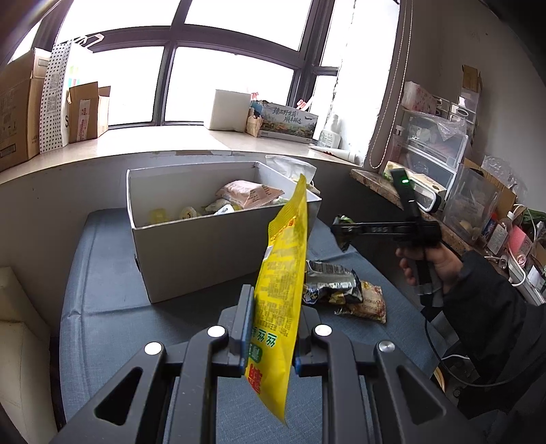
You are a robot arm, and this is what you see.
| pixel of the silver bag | x=328, y=280 |
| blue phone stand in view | No |
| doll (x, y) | Not in frame |
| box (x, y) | x=205, y=253 |
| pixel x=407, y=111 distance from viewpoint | 631 mm |
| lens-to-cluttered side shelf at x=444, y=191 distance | 539 mm |
